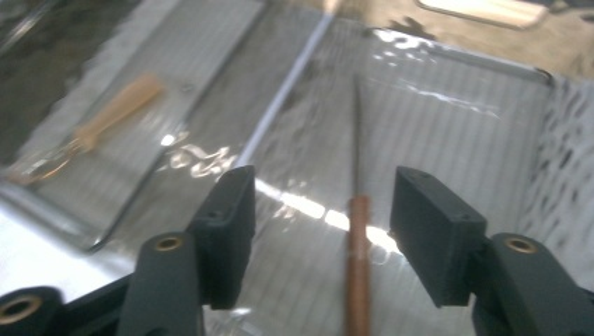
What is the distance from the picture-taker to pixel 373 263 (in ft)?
0.63

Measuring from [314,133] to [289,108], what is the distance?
3.2 cm

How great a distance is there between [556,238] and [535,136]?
0.09 meters

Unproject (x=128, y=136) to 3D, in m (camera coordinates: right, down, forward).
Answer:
(-0.139, -0.026, 0.250)

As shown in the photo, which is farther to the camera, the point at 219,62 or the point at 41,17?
the point at 41,17

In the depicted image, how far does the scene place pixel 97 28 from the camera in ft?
0.99

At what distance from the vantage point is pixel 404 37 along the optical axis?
0.849ft

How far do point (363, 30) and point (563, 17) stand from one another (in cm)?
13.5

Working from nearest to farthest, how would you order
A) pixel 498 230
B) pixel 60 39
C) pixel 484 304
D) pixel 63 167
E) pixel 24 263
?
1. pixel 484 304
2. pixel 498 230
3. pixel 24 263
4. pixel 63 167
5. pixel 60 39

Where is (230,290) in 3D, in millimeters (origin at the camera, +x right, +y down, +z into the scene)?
(-16, 29, 72)

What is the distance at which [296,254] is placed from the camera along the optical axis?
0.658ft

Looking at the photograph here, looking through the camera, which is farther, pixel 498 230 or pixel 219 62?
pixel 219 62

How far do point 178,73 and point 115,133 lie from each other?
0.07 meters

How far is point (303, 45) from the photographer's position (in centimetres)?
26.7

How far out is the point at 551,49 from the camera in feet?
0.71

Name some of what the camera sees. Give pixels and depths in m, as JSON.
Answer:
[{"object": "brown-handled knife", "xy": [357, 258], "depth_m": 0.192}]

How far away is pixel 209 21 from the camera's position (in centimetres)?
29.1

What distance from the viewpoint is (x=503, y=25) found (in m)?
0.22
